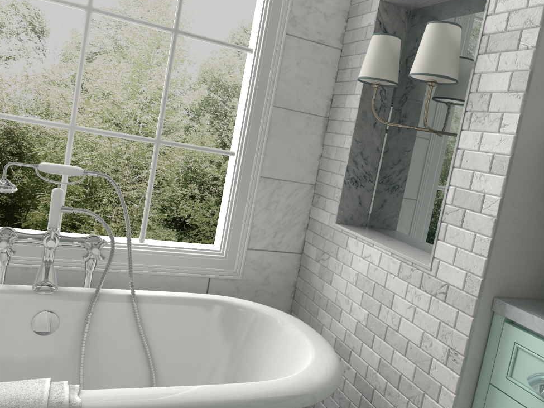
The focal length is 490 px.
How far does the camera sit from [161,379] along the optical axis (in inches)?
85.7

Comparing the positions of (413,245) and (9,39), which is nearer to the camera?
(413,245)

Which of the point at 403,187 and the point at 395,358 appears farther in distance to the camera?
the point at 403,187

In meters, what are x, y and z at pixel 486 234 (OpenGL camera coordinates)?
(0.69, -0.10, -1.60)

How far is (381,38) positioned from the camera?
2.11 meters

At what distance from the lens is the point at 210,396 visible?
1454 mm

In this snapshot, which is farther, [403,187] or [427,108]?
[403,187]

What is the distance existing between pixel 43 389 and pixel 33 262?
107cm

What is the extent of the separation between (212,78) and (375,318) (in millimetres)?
6025

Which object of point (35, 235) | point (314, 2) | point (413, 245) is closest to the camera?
point (35, 235)

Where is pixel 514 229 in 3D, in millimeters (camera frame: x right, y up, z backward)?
(790, -83, -1615)

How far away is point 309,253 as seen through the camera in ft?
8.69

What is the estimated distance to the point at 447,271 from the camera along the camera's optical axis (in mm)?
1741

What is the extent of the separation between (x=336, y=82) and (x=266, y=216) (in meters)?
0.80

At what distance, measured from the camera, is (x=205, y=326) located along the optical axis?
2.24 metres

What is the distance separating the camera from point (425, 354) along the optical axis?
1794mm

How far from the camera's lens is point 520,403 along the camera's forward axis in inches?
60.1

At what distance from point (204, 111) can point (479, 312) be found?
637cm

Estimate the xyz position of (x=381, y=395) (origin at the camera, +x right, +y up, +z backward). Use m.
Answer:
(0.44, -0.76, -2.00)

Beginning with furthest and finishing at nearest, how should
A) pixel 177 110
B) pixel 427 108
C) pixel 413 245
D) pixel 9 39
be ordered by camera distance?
pixel 177 110, pixel 9 39, pixel 413 245, pixel 427 108

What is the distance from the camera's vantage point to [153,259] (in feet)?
7.92

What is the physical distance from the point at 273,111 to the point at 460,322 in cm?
136

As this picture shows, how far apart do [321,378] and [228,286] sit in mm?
995
